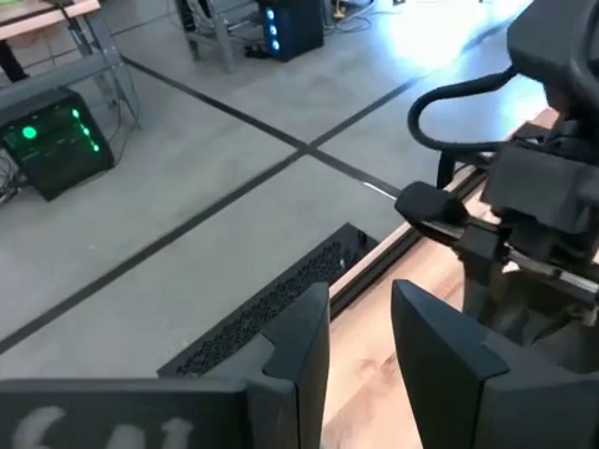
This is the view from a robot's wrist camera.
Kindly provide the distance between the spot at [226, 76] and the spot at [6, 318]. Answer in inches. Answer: The distance is about 98.2 in.
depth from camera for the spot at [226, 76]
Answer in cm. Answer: It's roughly 354.9 cm from the lens.
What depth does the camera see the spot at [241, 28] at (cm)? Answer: 379.0 cm or so.
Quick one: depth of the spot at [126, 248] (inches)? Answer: 82.0 in from the camera.
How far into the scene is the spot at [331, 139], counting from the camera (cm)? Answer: I'd say 256.7 cm.
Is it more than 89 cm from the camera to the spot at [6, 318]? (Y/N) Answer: Y
